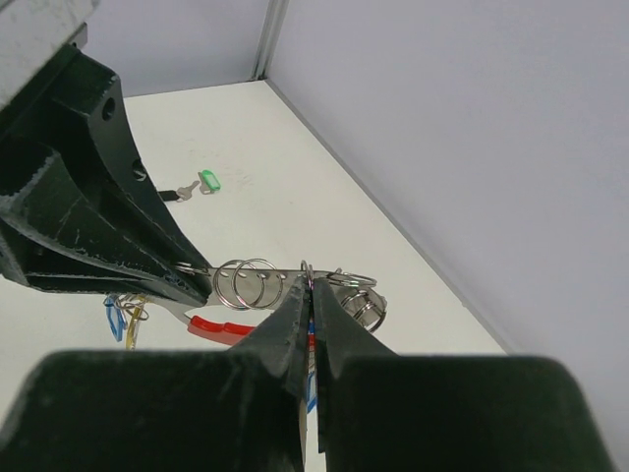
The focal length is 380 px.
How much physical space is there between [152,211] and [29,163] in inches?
2.44

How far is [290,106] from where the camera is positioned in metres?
0.916

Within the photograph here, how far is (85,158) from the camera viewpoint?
5.21 inches

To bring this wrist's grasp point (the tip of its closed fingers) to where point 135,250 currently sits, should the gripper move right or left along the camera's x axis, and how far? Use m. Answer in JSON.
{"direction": "left", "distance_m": 0.072}

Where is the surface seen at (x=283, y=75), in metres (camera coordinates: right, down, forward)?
(-0.079, -0.396, 0.924)

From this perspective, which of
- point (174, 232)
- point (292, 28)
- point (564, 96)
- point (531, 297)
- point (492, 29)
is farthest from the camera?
point (292, 28)

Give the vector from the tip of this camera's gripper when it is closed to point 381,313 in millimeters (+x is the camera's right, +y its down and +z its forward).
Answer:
(27, 11, 0)

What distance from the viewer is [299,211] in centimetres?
72.7

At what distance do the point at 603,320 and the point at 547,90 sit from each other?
36.7 cm

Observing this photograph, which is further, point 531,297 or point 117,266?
point 531,297

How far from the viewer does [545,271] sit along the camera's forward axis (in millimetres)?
638

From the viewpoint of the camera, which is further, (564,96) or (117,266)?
(564,96)

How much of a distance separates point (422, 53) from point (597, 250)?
0.425 metres

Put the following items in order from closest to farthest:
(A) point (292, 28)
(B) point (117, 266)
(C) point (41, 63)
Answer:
(C) point (41, 63)
(B) point (117, 266)
(A) point (292, 28)

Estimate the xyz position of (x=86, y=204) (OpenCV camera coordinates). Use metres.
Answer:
(-0.078, -0.012, 0.130)

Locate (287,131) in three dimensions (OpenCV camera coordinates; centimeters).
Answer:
(-6.4, -24.0, 85.6)

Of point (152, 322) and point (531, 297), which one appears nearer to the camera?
point (152, 322)

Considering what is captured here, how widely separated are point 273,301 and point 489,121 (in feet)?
1.911

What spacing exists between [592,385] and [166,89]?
40.02 inches

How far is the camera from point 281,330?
9.1 centimetres

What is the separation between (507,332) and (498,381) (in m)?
0.794

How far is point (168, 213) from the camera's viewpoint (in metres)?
0.171

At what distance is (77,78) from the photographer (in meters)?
0.117

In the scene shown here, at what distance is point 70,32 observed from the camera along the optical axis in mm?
73

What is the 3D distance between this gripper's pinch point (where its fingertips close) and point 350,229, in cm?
60.3

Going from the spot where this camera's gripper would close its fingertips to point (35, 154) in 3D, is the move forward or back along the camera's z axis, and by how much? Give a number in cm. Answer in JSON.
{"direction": "back", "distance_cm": 4.7}

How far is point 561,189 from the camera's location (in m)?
0.579
